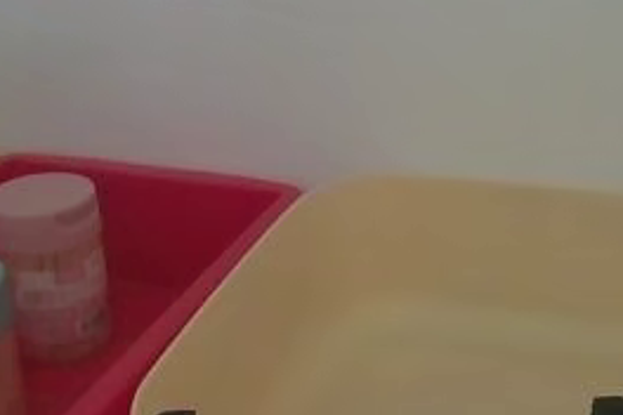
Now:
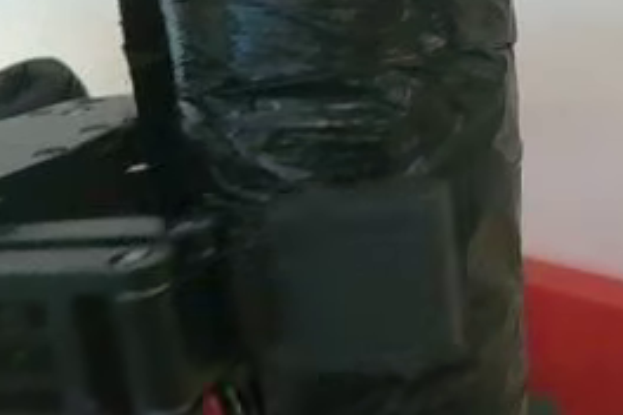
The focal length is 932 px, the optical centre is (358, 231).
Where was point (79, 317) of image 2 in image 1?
moved
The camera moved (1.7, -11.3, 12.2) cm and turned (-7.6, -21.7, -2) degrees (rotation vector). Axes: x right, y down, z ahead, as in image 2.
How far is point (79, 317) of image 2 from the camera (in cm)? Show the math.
In image 1: it moved, so can't triangulate
Estimated depth ≈ 8.8 cm
